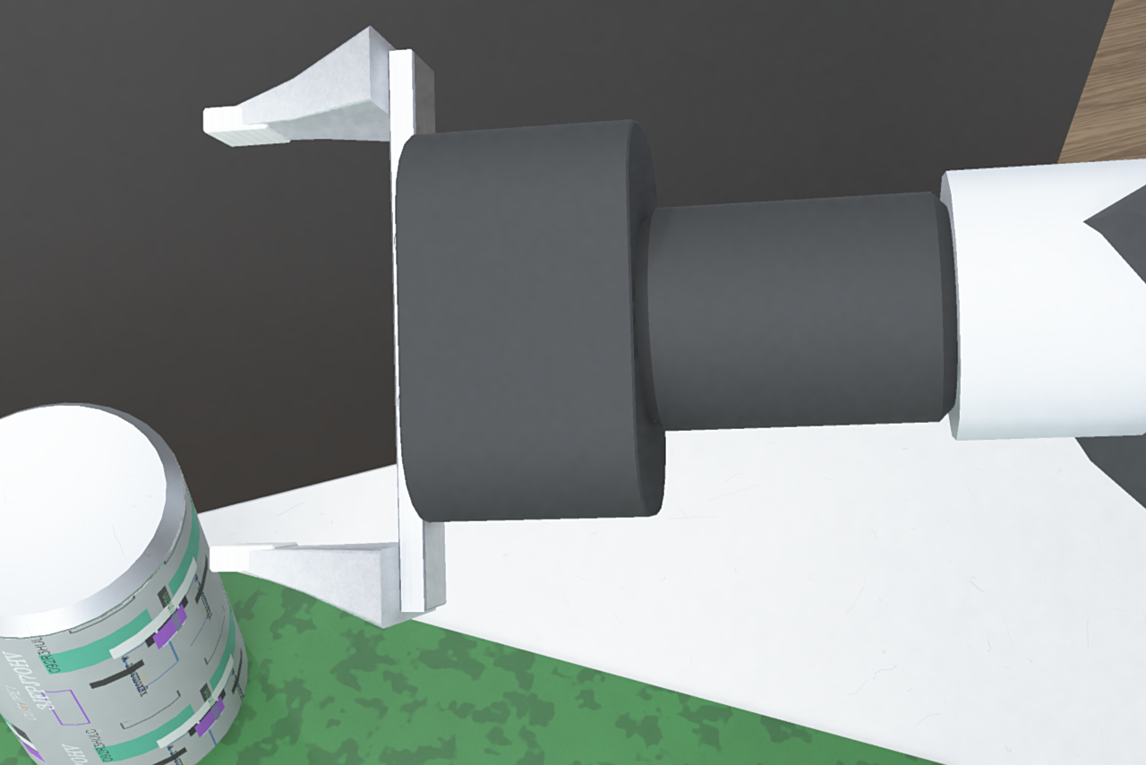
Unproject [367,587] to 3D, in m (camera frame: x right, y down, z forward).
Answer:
(-0.043, 0.043, 0.318)

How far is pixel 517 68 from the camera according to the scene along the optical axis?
0.736 meters

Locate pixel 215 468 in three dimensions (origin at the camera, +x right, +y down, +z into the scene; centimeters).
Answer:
(-21.4, 5.1, 90.8)

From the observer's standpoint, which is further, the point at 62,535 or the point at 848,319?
the point at 62,535

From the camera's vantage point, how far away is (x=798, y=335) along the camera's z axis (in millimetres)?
302

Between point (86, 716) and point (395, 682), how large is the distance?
10.5cm

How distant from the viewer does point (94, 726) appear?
42.9 centimetres

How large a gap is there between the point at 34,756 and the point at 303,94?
0.791 ft

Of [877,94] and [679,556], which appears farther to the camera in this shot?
[877,94]

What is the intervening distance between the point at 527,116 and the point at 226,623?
376mm

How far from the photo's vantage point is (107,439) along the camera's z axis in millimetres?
418

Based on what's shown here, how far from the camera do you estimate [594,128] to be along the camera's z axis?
31.7 centimetres

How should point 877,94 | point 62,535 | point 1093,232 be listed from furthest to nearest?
point 877,94
point 62,535
point 1093,232

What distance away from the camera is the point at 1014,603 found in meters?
0.514

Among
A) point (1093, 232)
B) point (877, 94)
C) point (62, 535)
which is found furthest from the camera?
point (877, 94)

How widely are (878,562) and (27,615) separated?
0.919ft

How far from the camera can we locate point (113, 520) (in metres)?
0.402

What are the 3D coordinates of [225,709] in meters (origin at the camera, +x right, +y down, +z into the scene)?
(-0.108, 0.101, 0.472)

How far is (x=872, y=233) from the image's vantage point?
0.997 feet

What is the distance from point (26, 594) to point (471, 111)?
41.6 centimetres

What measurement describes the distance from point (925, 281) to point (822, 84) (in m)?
0.534

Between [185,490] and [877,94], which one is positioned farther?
[877,94]

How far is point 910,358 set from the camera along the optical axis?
300 millimetres
